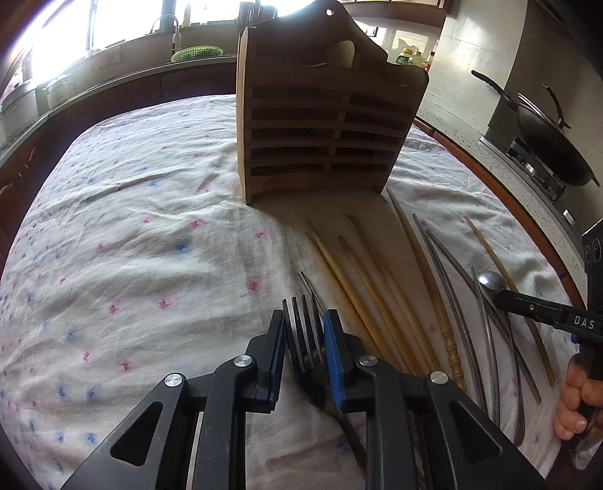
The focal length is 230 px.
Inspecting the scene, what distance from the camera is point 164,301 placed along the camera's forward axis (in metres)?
0.121

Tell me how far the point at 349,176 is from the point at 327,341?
0.153m

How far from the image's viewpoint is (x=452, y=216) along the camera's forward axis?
0.233 meters

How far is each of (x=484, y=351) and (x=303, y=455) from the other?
152mm

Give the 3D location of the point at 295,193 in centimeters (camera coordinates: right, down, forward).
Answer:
(-0.9, -5.6, 19.9)

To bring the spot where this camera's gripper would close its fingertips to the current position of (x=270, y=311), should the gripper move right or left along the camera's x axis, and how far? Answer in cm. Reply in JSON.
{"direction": "left", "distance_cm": 2.0}

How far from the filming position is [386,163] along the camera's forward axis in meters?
0.199

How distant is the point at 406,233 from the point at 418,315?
0.265 ft

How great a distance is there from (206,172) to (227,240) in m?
0.097

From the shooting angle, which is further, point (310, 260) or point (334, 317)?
point (310, 260)

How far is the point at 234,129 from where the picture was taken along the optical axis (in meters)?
0.275

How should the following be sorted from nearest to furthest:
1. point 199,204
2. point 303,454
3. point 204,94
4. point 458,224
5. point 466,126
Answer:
point 303,454
point 199,204
point 458,224
point 466,126
point 204,94

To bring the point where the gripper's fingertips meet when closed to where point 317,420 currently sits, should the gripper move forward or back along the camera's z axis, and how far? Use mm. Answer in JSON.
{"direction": "back", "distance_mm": 33}

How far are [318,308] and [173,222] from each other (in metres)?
0.126

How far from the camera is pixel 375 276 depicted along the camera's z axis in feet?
0.525

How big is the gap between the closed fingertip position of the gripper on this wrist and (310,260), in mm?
44

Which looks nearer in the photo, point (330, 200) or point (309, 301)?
point (309, 301)

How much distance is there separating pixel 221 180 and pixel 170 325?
14.0cm

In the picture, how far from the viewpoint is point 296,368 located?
11.3 cm

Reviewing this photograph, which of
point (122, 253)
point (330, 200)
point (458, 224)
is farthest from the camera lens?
point (458, 224)

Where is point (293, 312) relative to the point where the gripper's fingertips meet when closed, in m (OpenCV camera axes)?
(-0.007, -0.003, 0.002)

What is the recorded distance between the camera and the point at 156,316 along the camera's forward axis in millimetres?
114

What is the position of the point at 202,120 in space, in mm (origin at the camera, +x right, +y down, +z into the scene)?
(-161, -215, 290)

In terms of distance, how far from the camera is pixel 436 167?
31.6 cm

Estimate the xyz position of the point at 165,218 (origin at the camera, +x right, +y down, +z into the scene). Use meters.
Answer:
(-0.112, -0.032, 0.160)

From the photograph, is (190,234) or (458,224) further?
(458,224)

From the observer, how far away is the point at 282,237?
0.167 metres
